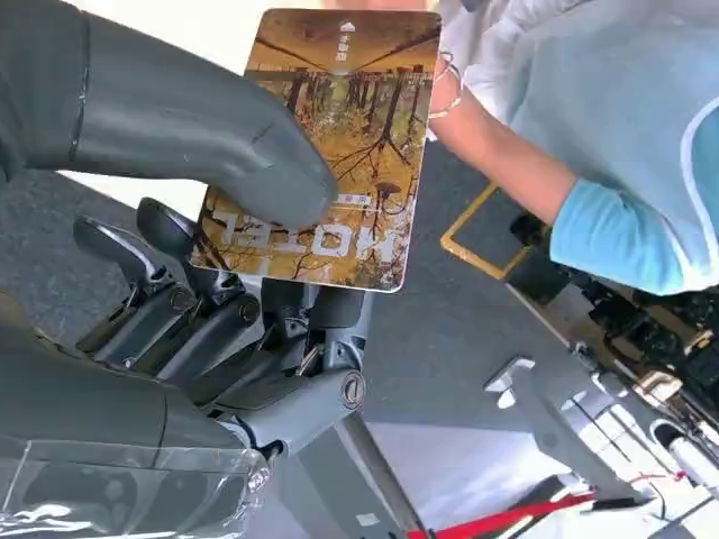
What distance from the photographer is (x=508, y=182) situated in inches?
23.45

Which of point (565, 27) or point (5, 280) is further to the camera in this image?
point (5, 280)

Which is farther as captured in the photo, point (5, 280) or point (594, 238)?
point (5, 280)

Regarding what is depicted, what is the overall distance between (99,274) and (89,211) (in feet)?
0.734

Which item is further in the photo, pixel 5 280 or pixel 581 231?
pixel 5 280

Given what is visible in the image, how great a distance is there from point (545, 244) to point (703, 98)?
1759mm

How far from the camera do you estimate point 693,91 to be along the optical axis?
23.02 inches

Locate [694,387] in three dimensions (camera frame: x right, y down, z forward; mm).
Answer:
(1109, 395, 1694)

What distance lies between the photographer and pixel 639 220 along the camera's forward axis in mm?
599

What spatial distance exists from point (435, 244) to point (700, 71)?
140.4 cm

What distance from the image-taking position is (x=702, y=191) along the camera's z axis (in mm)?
578

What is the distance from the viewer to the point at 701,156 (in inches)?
22.75

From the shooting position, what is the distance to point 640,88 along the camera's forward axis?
622 millimetres

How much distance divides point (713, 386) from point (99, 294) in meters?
1.939

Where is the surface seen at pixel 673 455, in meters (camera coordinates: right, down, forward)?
(1.023, 0.610, 1.660)

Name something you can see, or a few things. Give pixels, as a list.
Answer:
- card (327,145)

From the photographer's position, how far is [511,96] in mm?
784

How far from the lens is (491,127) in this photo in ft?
1.856
